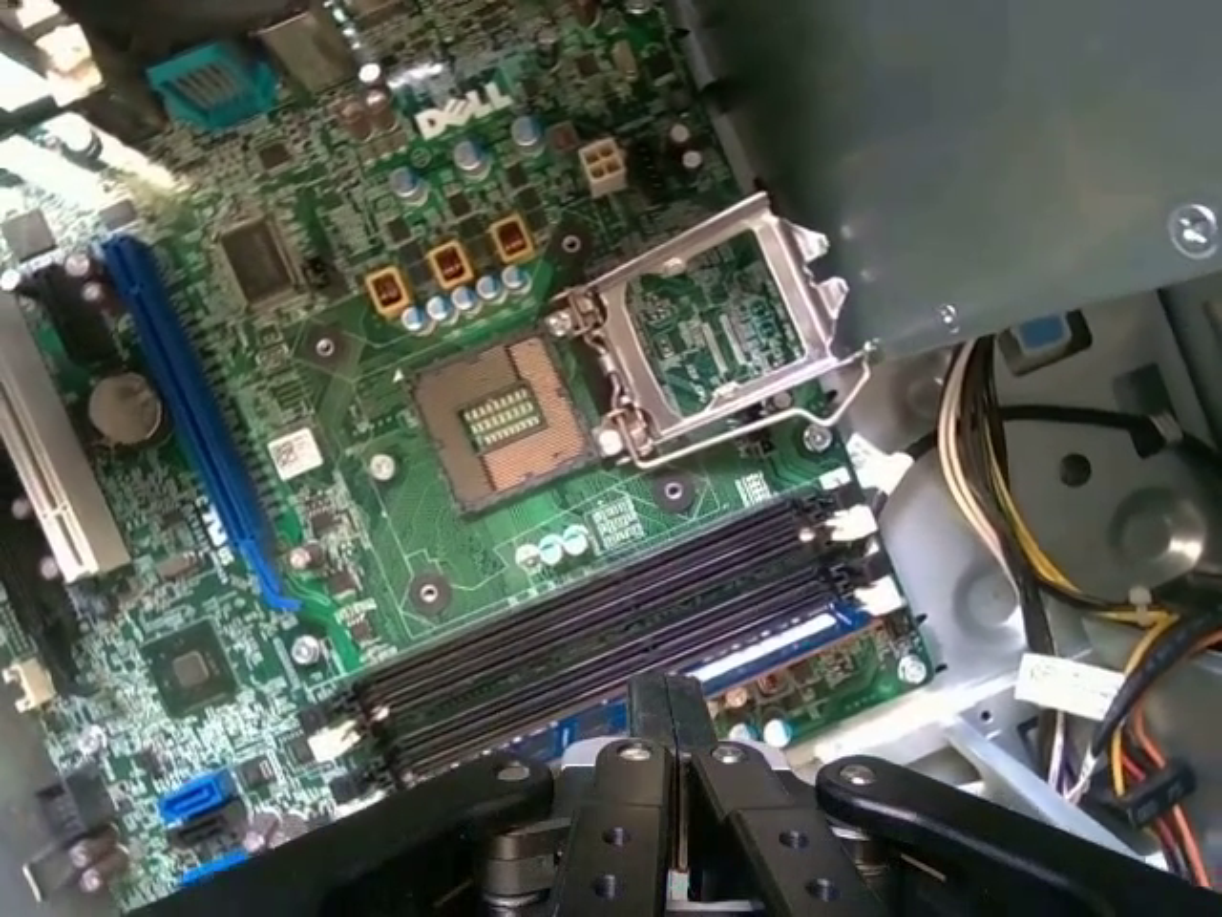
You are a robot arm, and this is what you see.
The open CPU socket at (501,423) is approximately 1.6 inches in width.
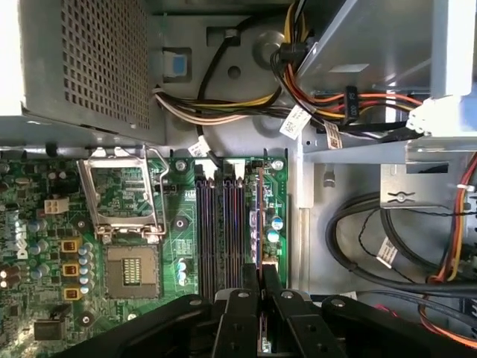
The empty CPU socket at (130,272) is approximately 1.5 inches in width.
